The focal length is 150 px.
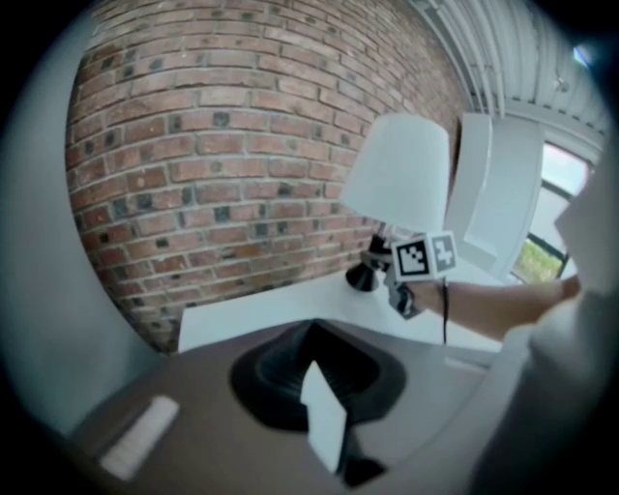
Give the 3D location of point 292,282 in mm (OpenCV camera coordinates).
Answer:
(-70, 139, 564)

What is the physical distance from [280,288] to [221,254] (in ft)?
0.659

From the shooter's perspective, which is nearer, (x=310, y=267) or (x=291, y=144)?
(x=291, y=144)

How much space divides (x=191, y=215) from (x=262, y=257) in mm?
237

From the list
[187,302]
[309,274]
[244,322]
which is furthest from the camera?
[309,274]

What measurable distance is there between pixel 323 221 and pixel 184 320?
48.3 centimetres

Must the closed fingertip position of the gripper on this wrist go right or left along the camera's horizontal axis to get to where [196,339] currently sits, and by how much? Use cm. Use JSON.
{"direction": "left", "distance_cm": 22.2}

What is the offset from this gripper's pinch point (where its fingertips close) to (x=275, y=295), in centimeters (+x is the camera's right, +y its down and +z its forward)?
(-9.3, 6.2, 22.7)

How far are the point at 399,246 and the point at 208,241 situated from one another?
0.442 metres

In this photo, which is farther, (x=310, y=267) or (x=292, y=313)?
(x=310, y=267)

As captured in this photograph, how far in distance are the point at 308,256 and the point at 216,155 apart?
1.396 ft

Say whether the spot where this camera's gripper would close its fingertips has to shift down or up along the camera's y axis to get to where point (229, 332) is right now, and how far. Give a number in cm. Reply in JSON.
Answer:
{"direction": "down", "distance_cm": 11.0}

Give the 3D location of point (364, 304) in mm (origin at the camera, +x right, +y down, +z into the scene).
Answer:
(133, 140, 335)

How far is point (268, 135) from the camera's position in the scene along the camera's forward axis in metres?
0.306

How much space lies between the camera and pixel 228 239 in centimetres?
37.6

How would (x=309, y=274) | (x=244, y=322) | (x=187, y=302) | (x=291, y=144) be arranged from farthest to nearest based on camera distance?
1. (x=309, y=274)
2. (x=187, y=302)
3. (x=291, y=144)
4. (x=244, y=322)

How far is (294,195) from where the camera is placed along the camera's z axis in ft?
1.357

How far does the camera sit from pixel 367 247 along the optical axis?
2.302 ft

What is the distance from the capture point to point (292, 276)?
0.551 metres

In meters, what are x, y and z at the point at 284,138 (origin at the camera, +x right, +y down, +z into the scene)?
(-0.067, -0.286, 0.327)

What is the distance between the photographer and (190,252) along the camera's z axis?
0.334 metres

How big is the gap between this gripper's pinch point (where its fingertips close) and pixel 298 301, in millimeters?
234

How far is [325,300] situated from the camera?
338 mm

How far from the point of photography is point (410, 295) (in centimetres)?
23.0

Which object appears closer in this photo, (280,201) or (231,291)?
(280,201)

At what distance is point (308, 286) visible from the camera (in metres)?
0.375

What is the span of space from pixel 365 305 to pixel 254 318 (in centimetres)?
25.6
